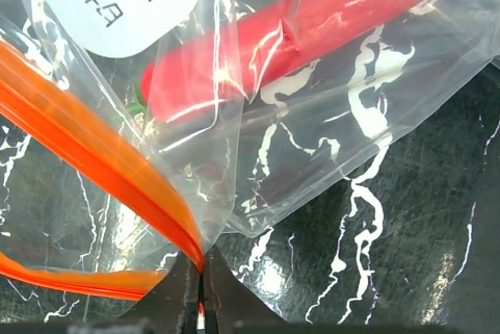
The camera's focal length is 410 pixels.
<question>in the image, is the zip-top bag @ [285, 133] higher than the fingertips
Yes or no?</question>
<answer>Yes.</answer>
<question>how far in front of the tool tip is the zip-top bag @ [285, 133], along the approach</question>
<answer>The forward offset of the zip-top bag @ [285, 133] from the gripper's fingertips along the tool axis is 0.071 meters.</answer>
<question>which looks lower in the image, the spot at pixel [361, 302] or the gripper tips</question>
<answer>In the image, the spot at pixel [361, 302] appears lower than the gripper tips.</answer>
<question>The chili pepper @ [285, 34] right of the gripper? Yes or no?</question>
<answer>yes</answer>
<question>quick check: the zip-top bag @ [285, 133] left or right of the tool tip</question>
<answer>The side of the gripper that the zip-top bag @ [285, 133] is on is the right.</answer>
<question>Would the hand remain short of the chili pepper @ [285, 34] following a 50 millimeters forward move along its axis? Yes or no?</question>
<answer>yes</answer>
